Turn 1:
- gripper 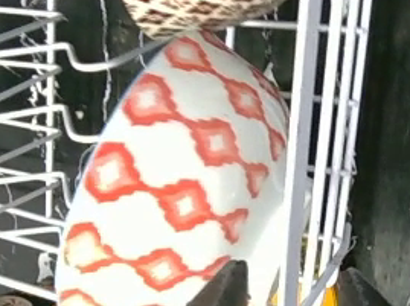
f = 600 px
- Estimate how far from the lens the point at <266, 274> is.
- Depth: 19.2 centimeters.
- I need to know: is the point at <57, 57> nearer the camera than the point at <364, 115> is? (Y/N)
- N.
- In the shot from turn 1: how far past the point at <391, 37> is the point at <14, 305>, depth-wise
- About 7.8 centimeters.
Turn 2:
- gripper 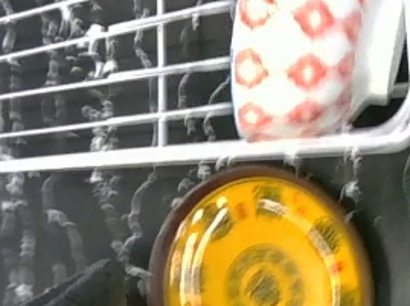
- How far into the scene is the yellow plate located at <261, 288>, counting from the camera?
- The camera is 36.3 centimeters from the yellow plate located at <261, 288>.
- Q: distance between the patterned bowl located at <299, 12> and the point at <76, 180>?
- I get 28.0 centimeters.
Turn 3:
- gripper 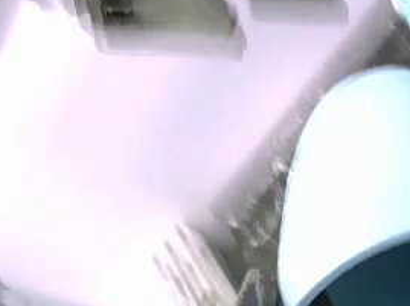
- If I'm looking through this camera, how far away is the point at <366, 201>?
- It's 11.3 centimeters away.
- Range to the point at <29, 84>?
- The camera is 73.5 centimeters from the point at <29, 84>.
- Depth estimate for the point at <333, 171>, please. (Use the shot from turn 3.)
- Around 13.5 centimeters.
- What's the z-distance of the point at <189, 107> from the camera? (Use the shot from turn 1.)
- That's 17.7 centimeters.
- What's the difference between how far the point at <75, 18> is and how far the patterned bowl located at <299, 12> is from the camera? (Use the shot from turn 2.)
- It's 25.2 centimeters farther away.
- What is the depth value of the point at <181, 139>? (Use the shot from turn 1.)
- Roughly 17.4 centimeters.
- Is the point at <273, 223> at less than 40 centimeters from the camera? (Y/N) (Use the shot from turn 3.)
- N.
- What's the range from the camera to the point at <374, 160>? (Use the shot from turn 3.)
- Maybe 12.7 centimeters.
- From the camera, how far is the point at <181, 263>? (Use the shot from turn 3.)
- Looks like 91.6 centimeters.
